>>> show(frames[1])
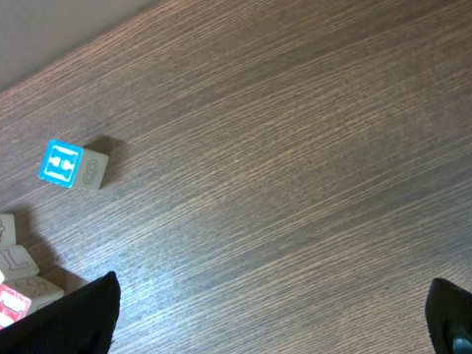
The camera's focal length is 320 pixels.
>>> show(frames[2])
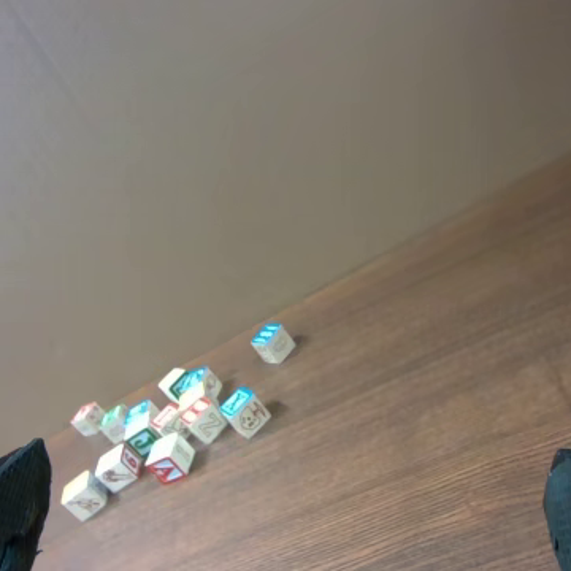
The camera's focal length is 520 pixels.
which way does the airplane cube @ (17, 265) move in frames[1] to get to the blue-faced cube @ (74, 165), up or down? up
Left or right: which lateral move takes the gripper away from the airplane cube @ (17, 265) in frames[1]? right
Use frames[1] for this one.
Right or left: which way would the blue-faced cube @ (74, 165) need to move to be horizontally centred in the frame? right
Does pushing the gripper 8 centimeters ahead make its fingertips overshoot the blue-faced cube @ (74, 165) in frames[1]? no
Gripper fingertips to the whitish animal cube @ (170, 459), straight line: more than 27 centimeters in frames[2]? yes
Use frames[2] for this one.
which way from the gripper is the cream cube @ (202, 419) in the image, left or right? left
